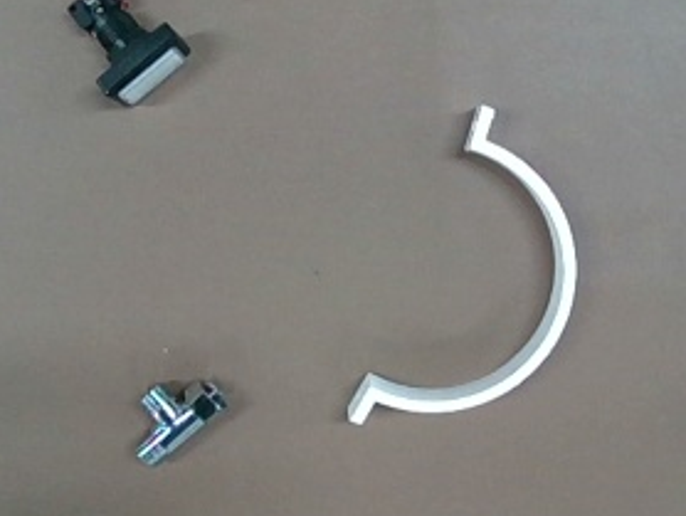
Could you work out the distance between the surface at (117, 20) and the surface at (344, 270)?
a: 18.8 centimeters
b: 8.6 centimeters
a

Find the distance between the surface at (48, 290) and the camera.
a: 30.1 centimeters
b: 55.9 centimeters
b

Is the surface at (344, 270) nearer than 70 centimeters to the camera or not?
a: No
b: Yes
b

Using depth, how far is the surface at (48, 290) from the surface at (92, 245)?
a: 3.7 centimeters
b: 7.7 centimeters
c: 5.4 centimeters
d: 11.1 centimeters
a

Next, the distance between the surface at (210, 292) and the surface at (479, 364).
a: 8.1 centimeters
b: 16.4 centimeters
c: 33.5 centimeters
b

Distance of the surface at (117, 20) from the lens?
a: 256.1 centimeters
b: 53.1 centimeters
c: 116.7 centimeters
b

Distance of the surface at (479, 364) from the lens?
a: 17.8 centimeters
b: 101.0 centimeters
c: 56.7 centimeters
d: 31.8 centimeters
c

